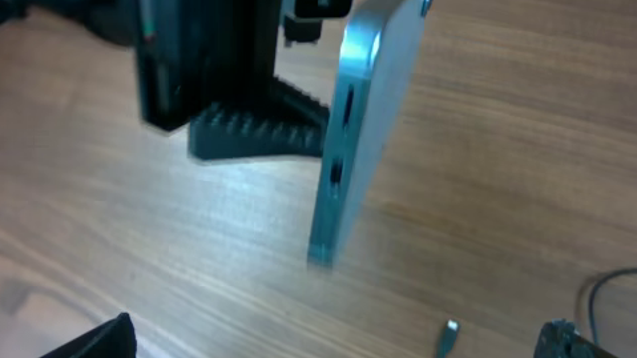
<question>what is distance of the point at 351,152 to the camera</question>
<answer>The range from the camera to the point at 351,152 is 0.103 metres.</answer>
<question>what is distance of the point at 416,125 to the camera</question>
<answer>The range from the camera to the point at 416,125 is 0.485 metres.</answer>
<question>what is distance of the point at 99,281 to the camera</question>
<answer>The range from the camera to the point at 99,281 is 0.527 metres.</answer>
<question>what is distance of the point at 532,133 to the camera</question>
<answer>The range from the camera to the point at 532,133 is 0.451 metres.</answer>
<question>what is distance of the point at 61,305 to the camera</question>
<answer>The range from the camera to the point at 61,305 is 0.530 metres.</answer>
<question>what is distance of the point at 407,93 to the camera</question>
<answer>The range from the camera to the point at 407,93 is 0.499 metres.</answer>
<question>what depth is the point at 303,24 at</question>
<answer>The range from the camera to the point at 303,24 is 0.239 metres.</answer>
